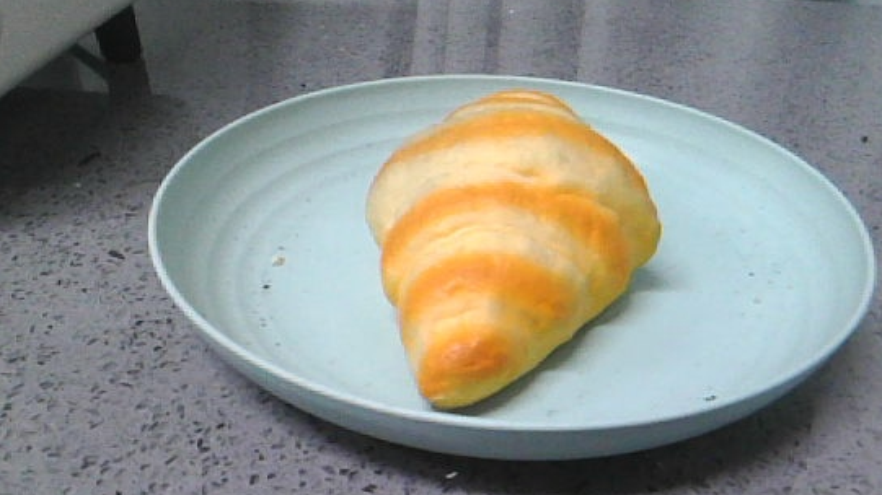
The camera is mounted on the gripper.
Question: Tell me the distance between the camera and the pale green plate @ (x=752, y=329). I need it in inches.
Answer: ~9.0in.

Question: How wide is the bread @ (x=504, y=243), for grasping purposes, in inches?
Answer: ~3.0in.

